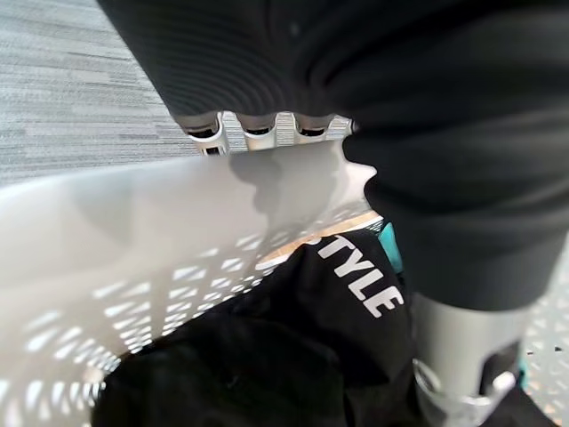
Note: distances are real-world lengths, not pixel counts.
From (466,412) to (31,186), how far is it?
0.461 ft

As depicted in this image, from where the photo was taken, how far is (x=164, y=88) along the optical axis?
0.082 meters

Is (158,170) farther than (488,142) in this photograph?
Yes

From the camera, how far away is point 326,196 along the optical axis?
0.099 metres

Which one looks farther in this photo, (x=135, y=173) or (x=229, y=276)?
(x=229, y=276)

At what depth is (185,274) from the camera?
0.090m

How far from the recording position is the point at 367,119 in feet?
0.199

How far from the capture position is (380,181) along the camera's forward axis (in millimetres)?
68

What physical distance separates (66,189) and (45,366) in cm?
6.8

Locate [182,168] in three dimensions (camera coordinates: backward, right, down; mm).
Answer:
(-76, -29, -17)

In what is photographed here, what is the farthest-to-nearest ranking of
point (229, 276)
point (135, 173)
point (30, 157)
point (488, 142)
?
point (30, 157) → point (229, 276) → point (135, 173) → point (488, 142)

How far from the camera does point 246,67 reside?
0.065m

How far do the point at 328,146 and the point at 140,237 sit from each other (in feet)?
0.237

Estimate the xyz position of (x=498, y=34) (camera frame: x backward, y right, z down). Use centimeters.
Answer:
(-3.8, 2.8, -2.7)

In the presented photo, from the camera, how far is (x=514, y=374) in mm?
87

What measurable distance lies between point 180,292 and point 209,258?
31mm

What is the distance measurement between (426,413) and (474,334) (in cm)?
4.8

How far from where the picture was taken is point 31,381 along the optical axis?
89 millimetres

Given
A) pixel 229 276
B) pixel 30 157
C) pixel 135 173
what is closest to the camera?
pixel 135 173

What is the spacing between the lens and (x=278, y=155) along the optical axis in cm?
9.0

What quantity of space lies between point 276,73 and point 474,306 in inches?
2.89

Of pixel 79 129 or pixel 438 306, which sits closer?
pixel 438 306

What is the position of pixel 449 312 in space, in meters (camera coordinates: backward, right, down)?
(-0.071, 0.041, 0.021)
